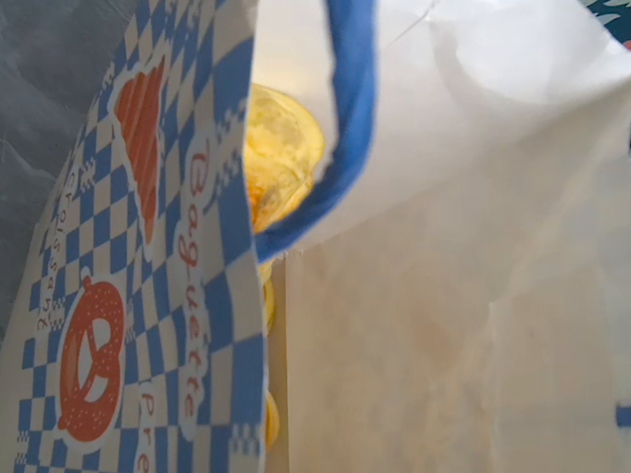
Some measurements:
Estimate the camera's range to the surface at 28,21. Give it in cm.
around 35.5 centimetres
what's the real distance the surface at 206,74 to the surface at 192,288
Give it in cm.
around 3.3 centimetres
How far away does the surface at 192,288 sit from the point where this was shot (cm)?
around 8.3 centimetres
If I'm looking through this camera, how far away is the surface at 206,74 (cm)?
around 8.6 centimetres
